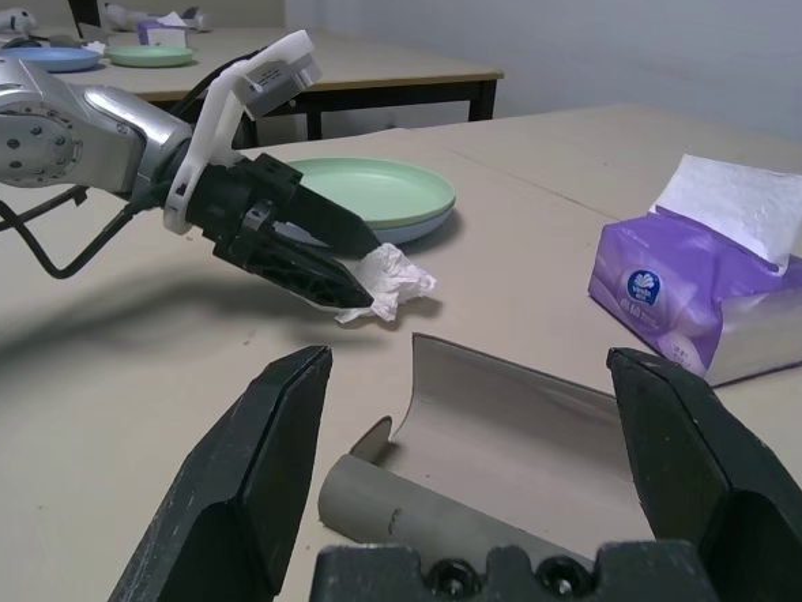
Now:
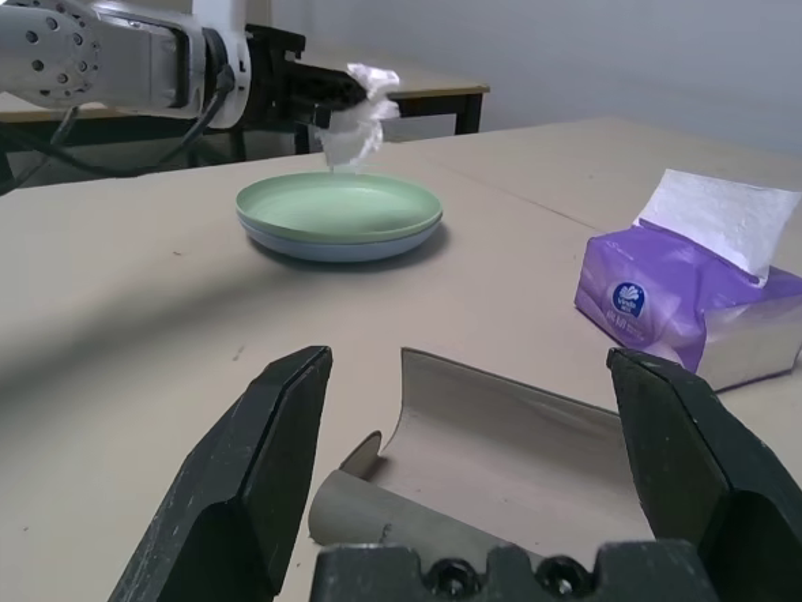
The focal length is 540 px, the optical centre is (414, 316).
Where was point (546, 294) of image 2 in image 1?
[559, 282]
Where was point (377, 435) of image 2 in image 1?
[388, 420]
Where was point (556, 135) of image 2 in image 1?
[570, 122]
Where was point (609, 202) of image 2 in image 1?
[624, 189]
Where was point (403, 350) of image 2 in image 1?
[415, 335]
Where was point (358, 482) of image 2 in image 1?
[368, 467]
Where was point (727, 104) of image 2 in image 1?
[747, 90]
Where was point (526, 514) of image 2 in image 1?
[536, 501]
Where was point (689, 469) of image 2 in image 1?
on the gripper
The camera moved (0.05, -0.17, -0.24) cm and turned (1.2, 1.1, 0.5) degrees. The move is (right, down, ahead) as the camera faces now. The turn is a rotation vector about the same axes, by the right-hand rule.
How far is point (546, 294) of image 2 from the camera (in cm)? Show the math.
Match in image 1: (559, 282)
Lens distortion: small
Corrected for the turn = (559, 282) rotated by (-1.2, -1.1, -0.5) degrees = (548, 292)
Shift in x = 548 − 546 = 2 px, too small to triangulate
Depth by eye ≈ 42.4 cm
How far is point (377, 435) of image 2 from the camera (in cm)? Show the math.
Match in image 1: (388, 420)
Lens distortion: small
Corrected for the turn = (388, 420) rotated by (-1.2, -1.1, -0.5) degrees = (378, 432)
Shift in y = 432 − 435 = -3 px, too small to triangulate
Depth by eye ≈ 24.7 cm
